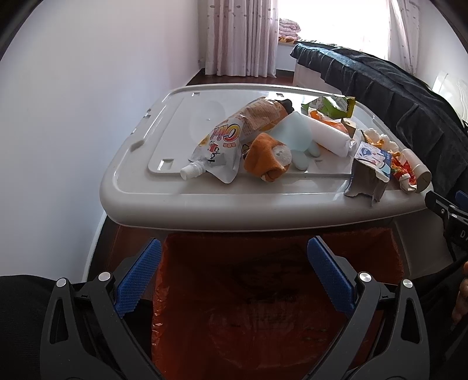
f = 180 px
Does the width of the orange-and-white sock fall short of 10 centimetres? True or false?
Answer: true
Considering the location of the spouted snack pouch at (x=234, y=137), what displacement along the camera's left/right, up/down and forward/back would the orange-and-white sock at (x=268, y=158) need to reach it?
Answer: left 3.8 centimetres; up 2.9 centimetres; forward 1.9 centimetres
